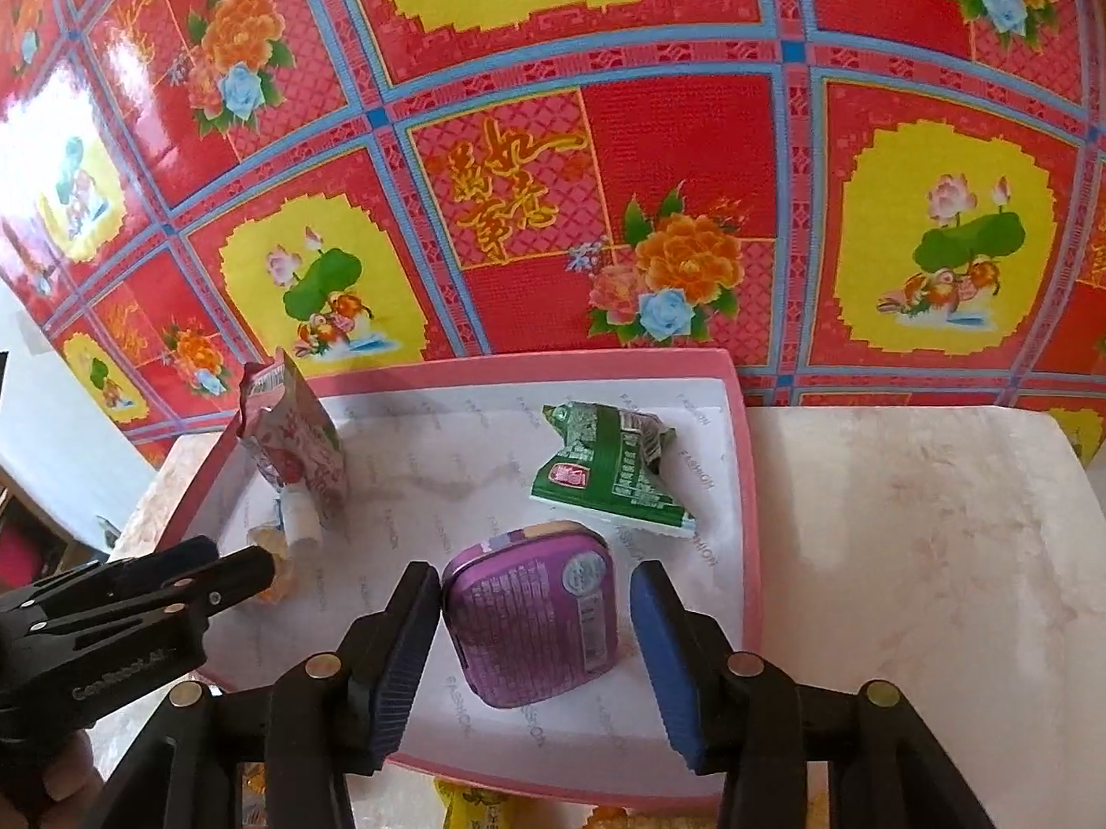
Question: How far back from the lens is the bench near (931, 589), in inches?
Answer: About 5.0 inches

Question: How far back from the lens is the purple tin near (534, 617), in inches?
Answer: About 4.7 inches

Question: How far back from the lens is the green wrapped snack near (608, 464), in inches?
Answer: About 6.2 inches

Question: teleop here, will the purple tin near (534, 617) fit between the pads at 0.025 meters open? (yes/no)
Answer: No

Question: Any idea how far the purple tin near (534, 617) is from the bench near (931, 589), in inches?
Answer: About 5.7 inches

